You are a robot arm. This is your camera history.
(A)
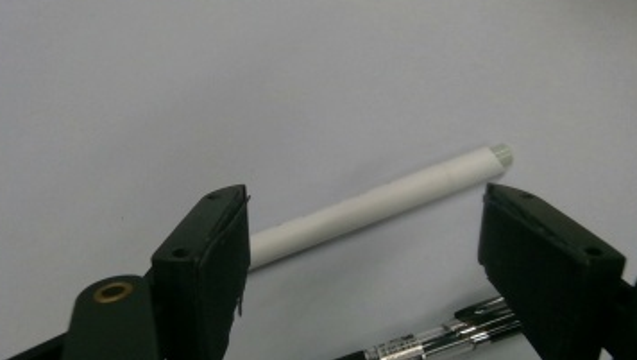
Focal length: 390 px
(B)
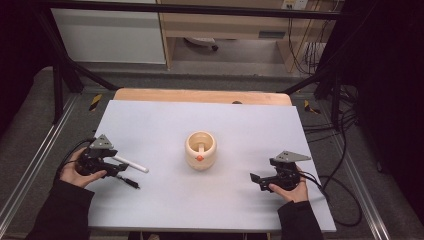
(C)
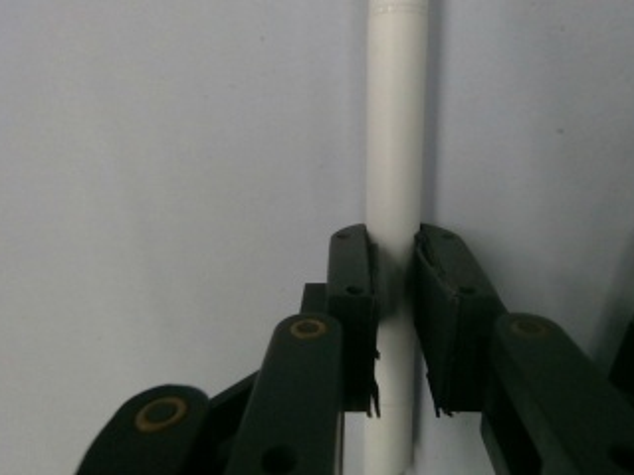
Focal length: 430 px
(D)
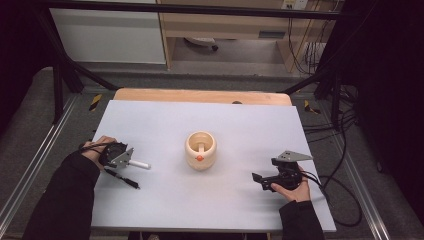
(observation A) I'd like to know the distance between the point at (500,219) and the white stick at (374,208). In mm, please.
My estimate is 68 millimeters.
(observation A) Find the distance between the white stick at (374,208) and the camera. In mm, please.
156 millimeters, roughly.
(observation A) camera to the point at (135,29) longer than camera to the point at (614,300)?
yes
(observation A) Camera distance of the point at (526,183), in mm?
165 millimeters, roughly.
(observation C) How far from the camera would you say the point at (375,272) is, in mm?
Around 92 millimeters.
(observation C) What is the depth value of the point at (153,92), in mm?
It's about 135 millimeters away.
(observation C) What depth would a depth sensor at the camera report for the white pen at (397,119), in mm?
Looks like 85 millimeters.
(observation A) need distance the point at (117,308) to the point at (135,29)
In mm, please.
Just about 191 millimeters.
